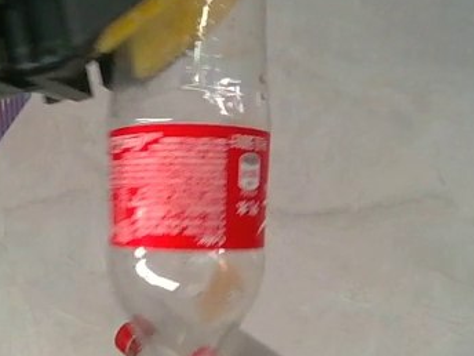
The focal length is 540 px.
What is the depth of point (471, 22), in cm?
45.7
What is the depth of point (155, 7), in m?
0.18
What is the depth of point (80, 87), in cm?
22.4
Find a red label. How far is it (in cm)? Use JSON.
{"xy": [189, 182], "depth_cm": 19.4}
